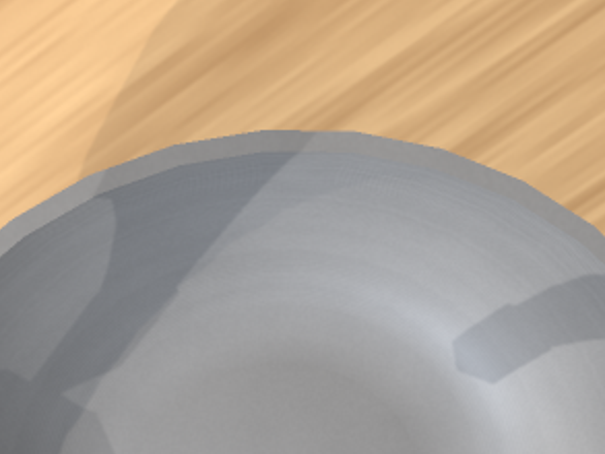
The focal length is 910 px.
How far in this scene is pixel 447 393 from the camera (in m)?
0.177

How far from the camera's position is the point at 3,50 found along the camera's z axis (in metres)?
0.165

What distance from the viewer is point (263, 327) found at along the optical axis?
17.2 centimetres

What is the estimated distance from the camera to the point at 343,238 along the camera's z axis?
16.2 cm

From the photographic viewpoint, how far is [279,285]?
0.554ft

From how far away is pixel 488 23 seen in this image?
173mm

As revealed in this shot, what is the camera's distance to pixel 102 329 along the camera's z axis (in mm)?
164
